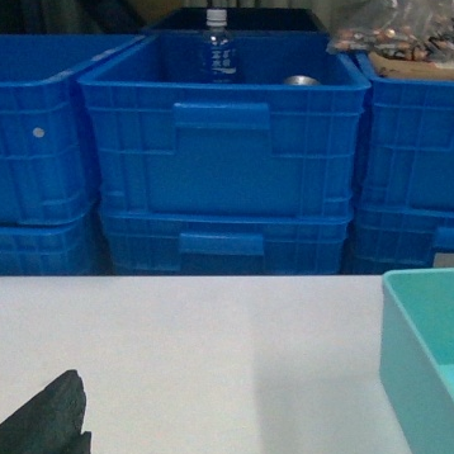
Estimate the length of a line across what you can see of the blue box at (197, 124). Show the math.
Actual span ~ 29.2 cm
Endpoints: (94, 124), (356, 126)
Apparent span = sqrt((356 - 94)**2 + (126 - 124)**2) = 262 px
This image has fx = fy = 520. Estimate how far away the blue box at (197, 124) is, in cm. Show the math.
Distance = focal length * actual span / apparent span = 520 * 29.2 / 262 = 58.0 cm
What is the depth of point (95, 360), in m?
0.481
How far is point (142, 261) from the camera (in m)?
0.662
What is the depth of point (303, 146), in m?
0.575
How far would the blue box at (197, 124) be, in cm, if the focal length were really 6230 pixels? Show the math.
Distance = focal length * actual span / apparent span = 6230 * 29.2 / 262 = 694.3 cm
